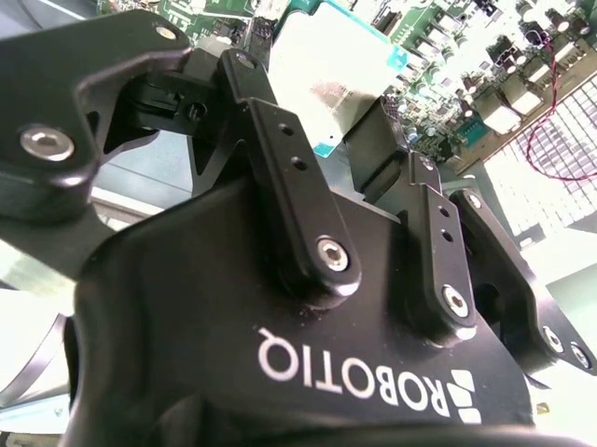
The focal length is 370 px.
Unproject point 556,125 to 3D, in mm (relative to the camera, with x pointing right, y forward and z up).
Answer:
(187, 263, 70)

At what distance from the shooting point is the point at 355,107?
6.50 inches

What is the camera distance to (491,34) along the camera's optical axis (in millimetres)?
267

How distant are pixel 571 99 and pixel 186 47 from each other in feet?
0.904

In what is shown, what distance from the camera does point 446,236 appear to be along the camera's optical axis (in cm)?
10.3

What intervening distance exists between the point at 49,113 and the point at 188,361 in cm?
5.3

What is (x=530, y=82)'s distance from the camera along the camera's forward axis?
0.909ft

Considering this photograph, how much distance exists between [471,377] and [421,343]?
0.046 ft

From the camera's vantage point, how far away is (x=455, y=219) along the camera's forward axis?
11.0 cm

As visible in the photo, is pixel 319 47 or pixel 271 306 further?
pixel 319 47

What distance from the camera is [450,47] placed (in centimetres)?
27.5

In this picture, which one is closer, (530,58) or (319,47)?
(319,47)

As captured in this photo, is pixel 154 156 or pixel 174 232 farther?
pixel 154 156

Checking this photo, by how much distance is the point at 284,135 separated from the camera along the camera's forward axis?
0.092 m

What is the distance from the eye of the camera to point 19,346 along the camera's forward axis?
11.02 inches

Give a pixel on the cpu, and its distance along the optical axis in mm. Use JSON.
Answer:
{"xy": [322, 75], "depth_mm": 146}

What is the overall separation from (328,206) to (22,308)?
31.5 cm

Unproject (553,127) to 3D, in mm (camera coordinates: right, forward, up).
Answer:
(186, 265, 69)
